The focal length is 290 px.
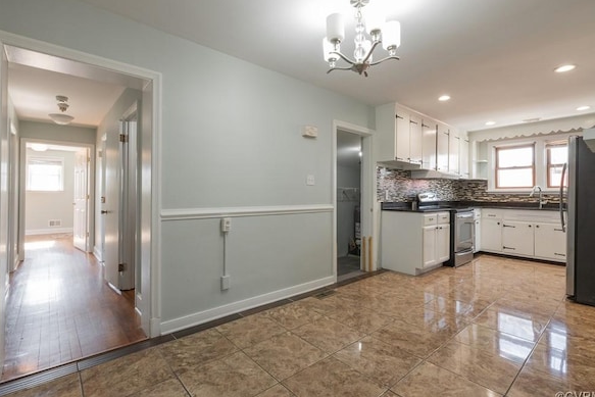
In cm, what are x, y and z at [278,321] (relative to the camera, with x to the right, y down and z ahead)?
(-17, 108, 257)

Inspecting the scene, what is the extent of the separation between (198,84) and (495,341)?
317 centimetres

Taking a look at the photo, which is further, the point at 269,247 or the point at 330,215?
the point at 330,215

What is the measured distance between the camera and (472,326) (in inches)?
99.1

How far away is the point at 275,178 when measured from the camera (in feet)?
10.1

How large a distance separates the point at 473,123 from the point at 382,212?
2629 mm

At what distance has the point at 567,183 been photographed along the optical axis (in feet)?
10.8

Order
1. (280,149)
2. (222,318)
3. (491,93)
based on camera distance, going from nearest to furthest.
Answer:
(222,318) → (280,149) → (491,93)

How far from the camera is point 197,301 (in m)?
2.52

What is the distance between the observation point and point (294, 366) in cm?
192

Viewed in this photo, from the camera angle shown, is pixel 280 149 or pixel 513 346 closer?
pixel 513 346

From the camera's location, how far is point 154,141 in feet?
7.41

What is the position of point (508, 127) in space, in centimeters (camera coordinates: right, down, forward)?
(394, -134, 544)

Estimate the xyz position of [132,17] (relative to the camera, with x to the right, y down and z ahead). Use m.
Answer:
(-1.23, -1.34, 2.10)

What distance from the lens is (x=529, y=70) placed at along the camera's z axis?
3008 millimetres

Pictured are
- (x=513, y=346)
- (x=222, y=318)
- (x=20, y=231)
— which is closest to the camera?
(x=513, y=346)

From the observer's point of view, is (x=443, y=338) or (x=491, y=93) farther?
(x=491, y=93)

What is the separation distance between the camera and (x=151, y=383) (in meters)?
1.75

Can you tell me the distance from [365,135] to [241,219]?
2.39m

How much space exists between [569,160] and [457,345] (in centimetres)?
258

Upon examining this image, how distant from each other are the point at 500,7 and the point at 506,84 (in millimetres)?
1746

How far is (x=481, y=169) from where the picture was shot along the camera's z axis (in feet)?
19.8

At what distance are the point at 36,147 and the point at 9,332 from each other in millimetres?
6997
